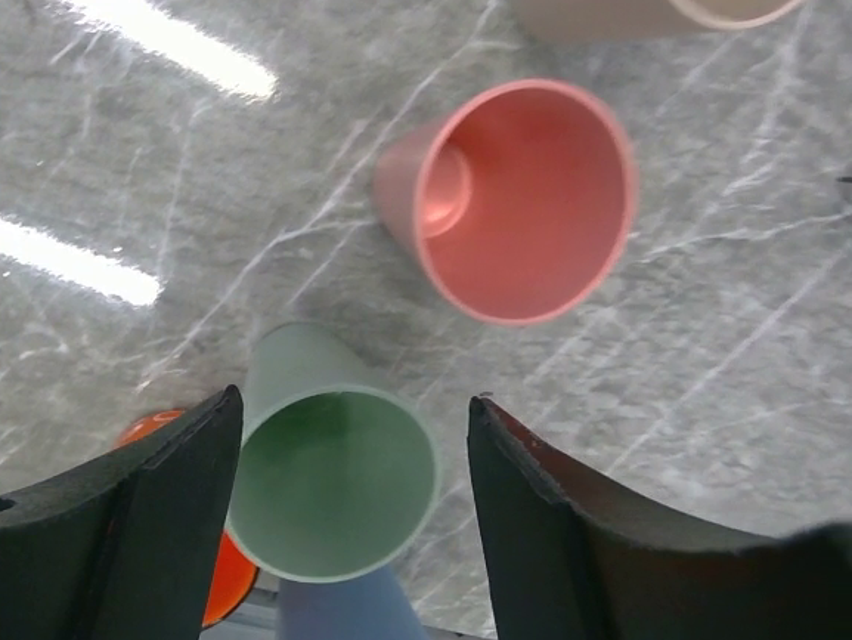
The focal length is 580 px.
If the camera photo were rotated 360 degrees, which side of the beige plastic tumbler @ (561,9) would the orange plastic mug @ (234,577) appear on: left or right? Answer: left
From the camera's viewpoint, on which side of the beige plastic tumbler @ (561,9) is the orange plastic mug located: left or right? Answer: left
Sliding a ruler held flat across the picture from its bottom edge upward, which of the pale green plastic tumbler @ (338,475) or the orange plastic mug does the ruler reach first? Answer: the orange plastic mug
